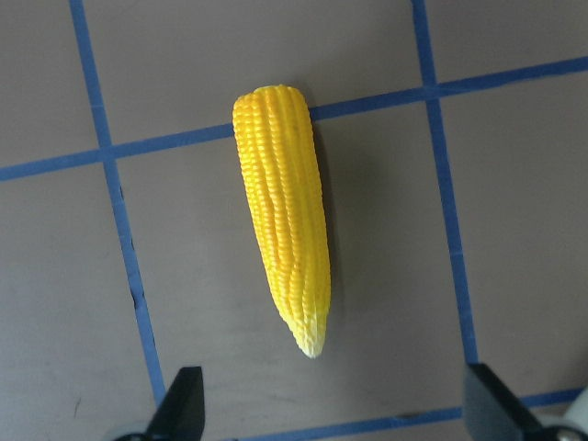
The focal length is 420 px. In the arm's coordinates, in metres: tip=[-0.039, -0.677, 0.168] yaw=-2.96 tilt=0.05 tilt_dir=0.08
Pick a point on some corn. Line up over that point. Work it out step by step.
Corn: at (272, 126)
Spot straight below the gripper: (324, 289)
Gap right in the picture ~ -0.032 m
Gap up in the picture ~ 0.107 m
Picture right, in the arm's axes = (cos(yaw), sin(yaw)) = (cos(-2.96), sin(-2.96)) = (-0.984, -0.181)
Picture up, in the arm's axes = (-sin(yaw), cos(yaw)) = (0.181, -0.984)
Move = gap right * picture right + gap up * picture up = -0.032 * (-0.984, -0.181) + 0.107 * (0.181, -0.984) = (0.051, -0.099) m
New position = tip + move = (-0.039, -0.677) + (0.051, -0.099) = (0.012, -0.776) m
Length of the move = sqrt(0.051**2 + (-0.099)**2) = 0.111 m
Lined up before moving (within 0.02 m)? 0.111 >= 0.02, so no
